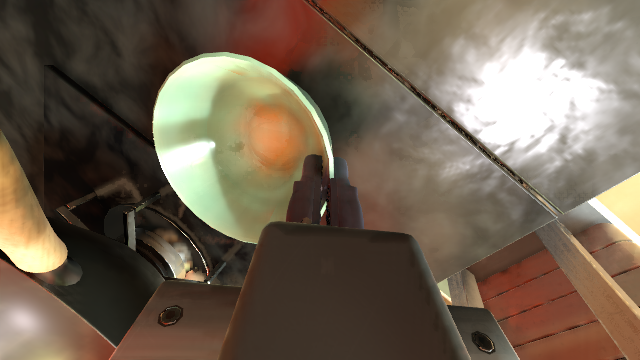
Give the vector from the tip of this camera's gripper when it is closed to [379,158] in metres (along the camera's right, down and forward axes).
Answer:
(0.047, -0.009, 0.044)

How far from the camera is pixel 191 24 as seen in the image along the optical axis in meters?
0.207

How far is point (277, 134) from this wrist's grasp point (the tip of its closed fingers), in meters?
0.053

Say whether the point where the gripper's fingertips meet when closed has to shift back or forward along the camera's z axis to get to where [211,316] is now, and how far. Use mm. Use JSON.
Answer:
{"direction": "back", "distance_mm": 114}

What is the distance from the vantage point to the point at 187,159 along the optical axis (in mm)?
182

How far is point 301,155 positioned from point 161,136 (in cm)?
9.5

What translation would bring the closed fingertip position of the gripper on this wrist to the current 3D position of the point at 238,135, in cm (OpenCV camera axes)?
(-6.8, -2.7, 3.4)

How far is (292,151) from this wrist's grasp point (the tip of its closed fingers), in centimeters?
4.2

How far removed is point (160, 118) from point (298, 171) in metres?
0.097

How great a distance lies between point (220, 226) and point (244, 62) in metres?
0.112

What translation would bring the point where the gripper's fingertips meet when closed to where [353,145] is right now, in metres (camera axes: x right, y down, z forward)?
(0.025, -0.021, 0.045)

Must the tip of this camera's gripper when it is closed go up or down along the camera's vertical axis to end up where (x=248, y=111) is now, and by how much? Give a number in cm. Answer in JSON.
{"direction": "up", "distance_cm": 4.3}

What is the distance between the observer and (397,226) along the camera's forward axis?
0.774 feet

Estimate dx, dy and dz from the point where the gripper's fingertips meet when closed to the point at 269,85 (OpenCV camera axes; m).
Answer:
(-0.036, -0.053, -0.002)

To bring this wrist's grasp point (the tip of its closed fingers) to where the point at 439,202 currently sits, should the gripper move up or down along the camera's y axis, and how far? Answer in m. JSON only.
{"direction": "down", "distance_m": 0.027}

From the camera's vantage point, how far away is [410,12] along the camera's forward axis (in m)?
0.164

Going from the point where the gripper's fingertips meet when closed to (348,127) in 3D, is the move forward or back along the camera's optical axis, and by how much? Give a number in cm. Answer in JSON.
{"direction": "forward", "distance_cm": 4.0}

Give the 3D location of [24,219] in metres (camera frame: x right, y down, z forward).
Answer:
(-0.116, 0.016, 0.100)

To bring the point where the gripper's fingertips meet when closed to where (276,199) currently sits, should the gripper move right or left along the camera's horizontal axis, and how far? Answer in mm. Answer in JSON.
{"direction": "left", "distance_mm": 38}

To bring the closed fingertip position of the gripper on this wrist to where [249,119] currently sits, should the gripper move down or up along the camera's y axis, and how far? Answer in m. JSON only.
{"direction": "up", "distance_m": 0.039}
